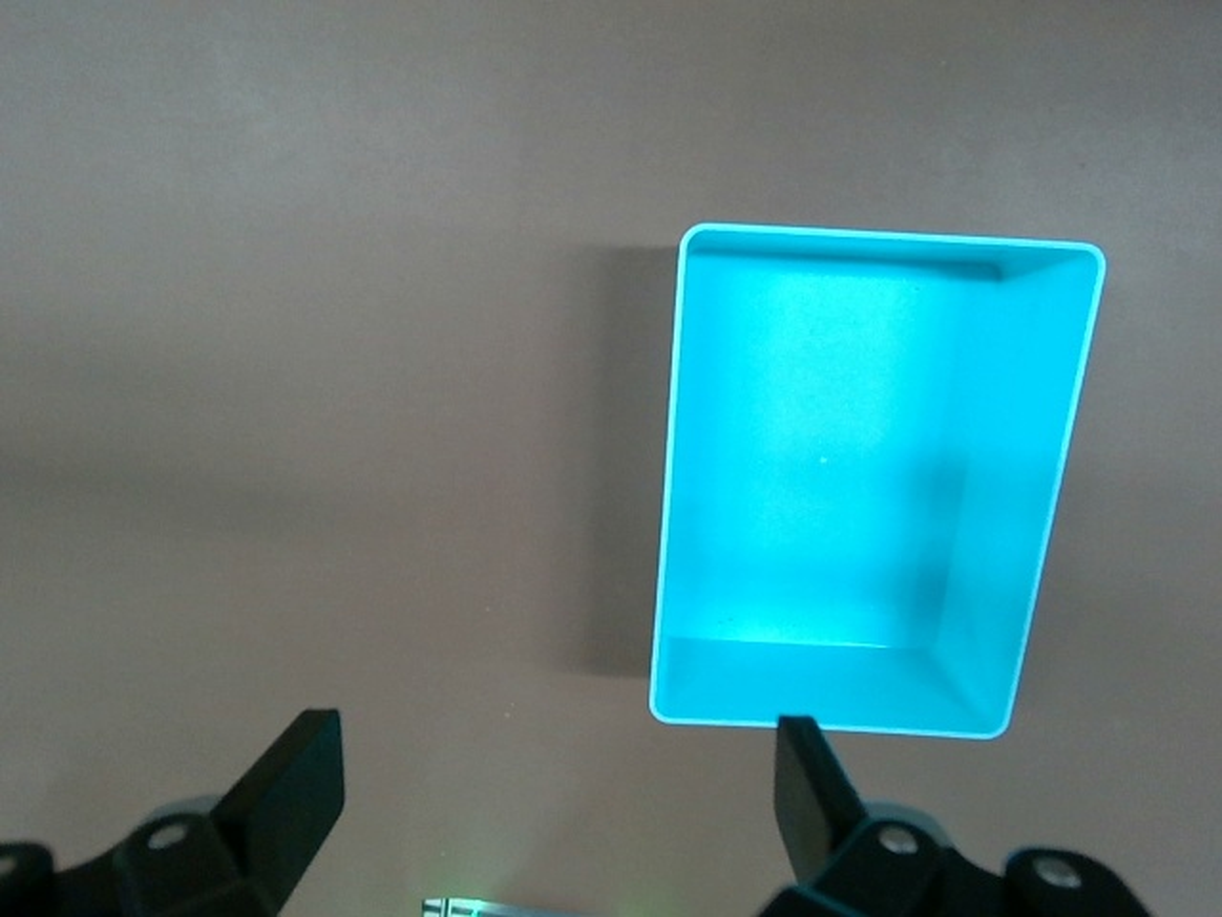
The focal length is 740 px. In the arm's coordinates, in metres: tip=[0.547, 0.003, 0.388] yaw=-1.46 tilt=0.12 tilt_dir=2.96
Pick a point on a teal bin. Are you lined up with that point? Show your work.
Teal bin: at (875, 386)
Where the gripper would land: (614, 418)
Error right in the picture ≈ 0.189 m
Error up in the picture ≈ 0.023 m
Picture right, in the arm's axes = (cos(yaw), sin(yaw)) = (cos(-1.46), sin(-1.46)) = (0.111, -0.994)
Picture up, in the arm's axes = (-sin(yaw), cos(yaw)) = (0.994, 0.111)
Move = error right * picture right + error up * picture up = 0.189 * (0.111, -0.994) + 0.023 * (0.994, 0.111) = (0.044, -0.185) m
New position = tip + move = (0.547, 0.003) + (0.044, -0.185) = (0.591, -0.182) m
Distance to move = sqrt(0.044^2 + (-0.185)^2) = 0.190 m
Lined up (within 0.02 m)? 0.190 >= 0.02, so no
